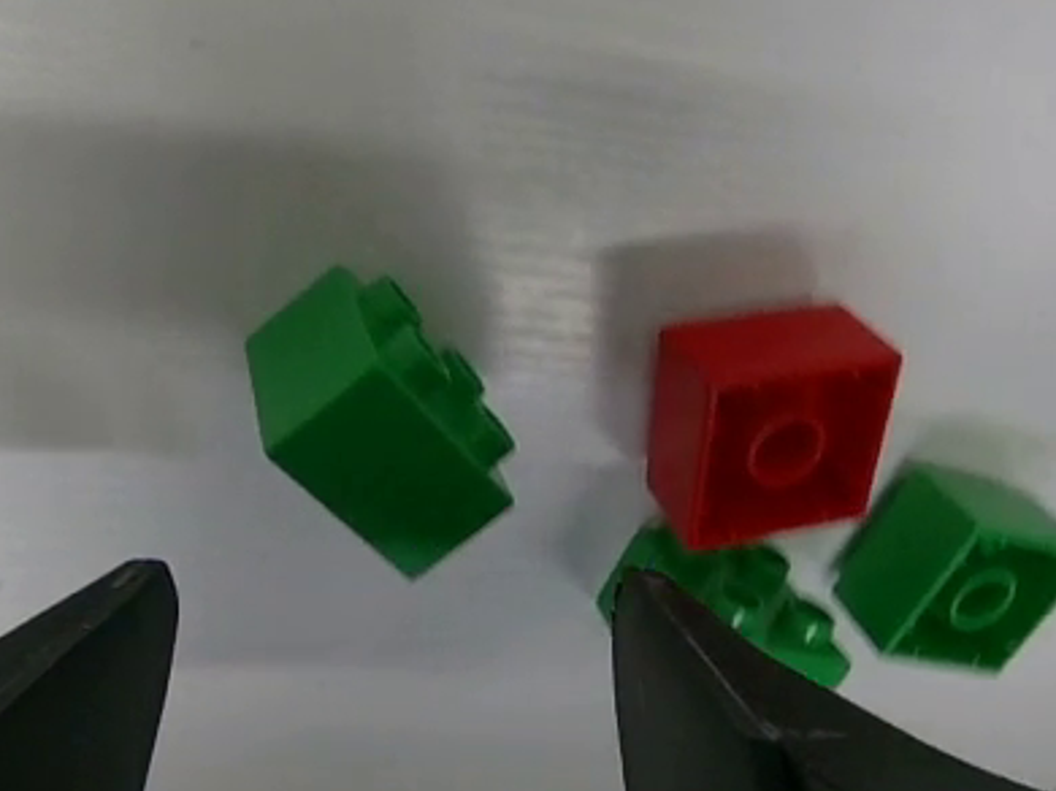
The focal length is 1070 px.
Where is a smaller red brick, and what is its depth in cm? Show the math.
Position in the image: (770, 402)
Opposite edges: (648, 440), (888, 412)
Size in pixels = √((888 − 648)² + (440 − 412)²) = 242 px
True size ≈ 3.7 cm
Distance from the camera = focal length × true size ÷ size in pixels = 1070 × 3.7 ÷ 242 = 16.4 cm
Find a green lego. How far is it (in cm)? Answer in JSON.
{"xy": [377, 423], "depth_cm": 13.5}
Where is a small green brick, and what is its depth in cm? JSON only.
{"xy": [954, 570], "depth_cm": 18.9}
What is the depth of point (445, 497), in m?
0.144
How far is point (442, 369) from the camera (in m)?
0.141
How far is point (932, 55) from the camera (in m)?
0.156
